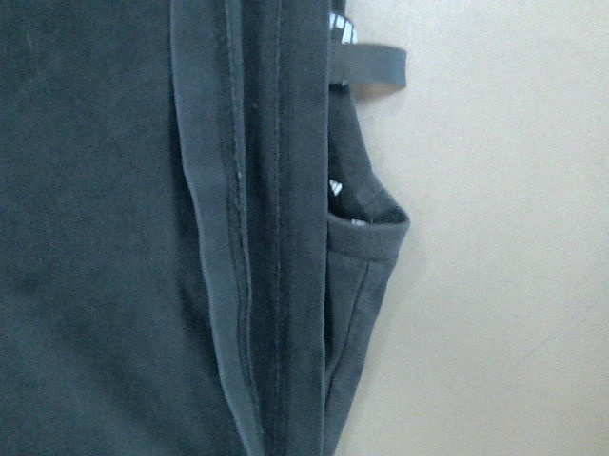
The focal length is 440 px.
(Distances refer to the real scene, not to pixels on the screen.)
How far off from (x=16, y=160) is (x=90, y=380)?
0.284ft

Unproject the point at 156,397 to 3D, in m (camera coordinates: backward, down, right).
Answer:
(-0.165, 0.064, -0.056)

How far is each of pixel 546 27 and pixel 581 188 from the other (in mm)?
83

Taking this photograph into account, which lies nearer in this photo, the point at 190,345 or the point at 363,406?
the point at 190,345

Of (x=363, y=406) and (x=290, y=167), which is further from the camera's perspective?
(x=363, y=406)

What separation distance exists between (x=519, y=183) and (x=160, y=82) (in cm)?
17.1

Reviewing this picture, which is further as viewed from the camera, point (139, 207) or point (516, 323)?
point (516, 323)

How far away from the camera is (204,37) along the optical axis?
0.578 ft

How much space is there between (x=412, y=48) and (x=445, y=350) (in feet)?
0.47

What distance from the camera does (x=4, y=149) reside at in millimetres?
164

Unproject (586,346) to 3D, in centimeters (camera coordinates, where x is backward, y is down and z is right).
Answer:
(-22.2, 6.1, 14.2)

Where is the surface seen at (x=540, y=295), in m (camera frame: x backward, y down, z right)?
(-0.217, 0.034, 0.116)

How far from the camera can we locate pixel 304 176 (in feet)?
0.59

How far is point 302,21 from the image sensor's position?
179 millimetres

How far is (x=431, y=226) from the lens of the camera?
20.7 centimetres

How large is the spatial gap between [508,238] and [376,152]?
78 millimetres

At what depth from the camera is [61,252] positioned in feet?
0.54

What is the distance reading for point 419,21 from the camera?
20.5 cm

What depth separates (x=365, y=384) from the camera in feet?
0.66

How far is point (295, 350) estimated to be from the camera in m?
0.18

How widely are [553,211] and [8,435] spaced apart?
0.25 meters
